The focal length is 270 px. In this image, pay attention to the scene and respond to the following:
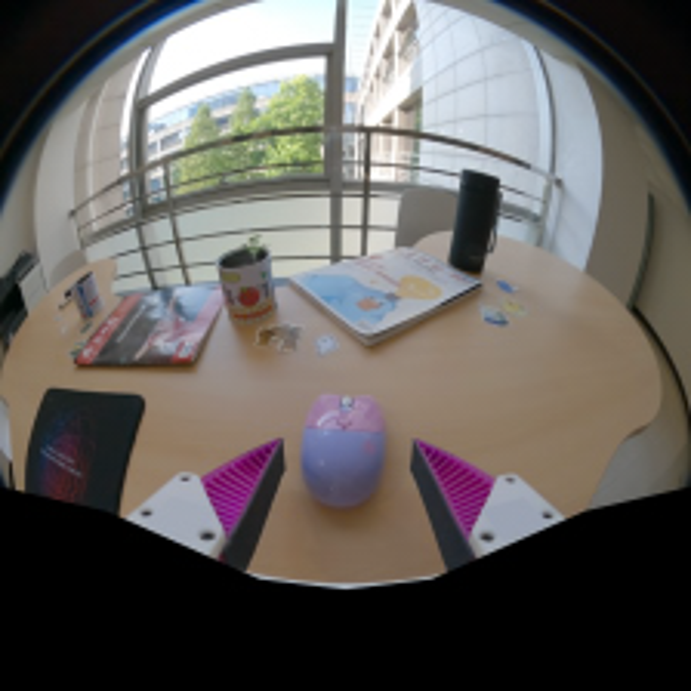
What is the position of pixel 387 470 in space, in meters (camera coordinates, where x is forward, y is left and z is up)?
(0.202, -0.034, -0.102)

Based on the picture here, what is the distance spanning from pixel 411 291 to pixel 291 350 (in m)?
0.21

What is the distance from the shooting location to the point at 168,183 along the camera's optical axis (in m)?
1.24

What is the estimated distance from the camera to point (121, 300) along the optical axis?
1.332 ft

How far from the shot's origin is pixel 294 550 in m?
0.15

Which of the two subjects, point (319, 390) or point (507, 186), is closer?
point (319, 390)

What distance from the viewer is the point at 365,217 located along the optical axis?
1.48m

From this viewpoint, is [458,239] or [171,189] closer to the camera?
[458,239]

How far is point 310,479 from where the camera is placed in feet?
0.56

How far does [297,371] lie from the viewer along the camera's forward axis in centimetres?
28.5

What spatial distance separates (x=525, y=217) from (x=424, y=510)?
2.12m

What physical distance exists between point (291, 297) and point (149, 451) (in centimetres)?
29.2

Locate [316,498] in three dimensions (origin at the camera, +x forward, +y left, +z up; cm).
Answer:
(17.5, 2.2, -11.3)

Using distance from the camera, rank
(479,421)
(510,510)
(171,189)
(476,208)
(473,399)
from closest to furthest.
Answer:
(510,510) < (479,421) < (473,399) < (476,208) < (171,189)

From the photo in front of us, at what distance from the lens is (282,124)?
117.1 cm

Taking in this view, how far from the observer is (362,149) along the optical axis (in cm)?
125.8

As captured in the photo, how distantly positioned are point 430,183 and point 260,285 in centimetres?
154.7

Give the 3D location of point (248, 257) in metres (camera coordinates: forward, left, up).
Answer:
(0.316, 0.124, 0.111)

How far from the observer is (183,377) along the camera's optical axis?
0.27 m

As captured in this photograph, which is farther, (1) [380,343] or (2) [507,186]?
(2) [507,186]

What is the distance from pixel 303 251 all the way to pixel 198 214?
0.79 m

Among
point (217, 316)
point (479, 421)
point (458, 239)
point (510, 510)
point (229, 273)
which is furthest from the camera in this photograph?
point (458, 239)

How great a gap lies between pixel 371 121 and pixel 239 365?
161.1 centimetres
